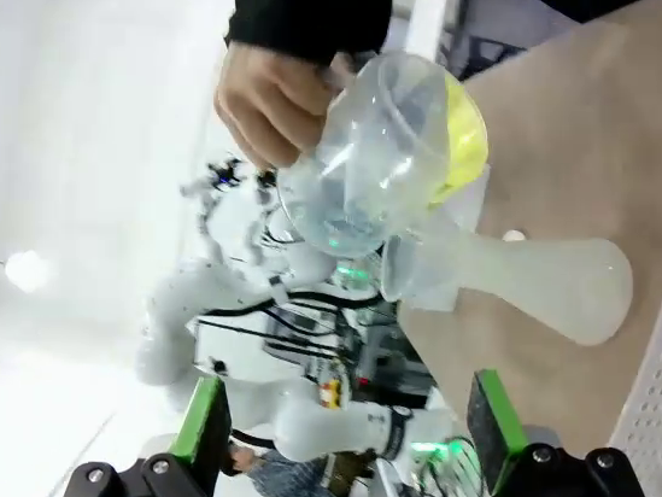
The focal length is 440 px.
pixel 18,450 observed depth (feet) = 8
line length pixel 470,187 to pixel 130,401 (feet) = 14
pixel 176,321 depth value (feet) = 3
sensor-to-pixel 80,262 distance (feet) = 15
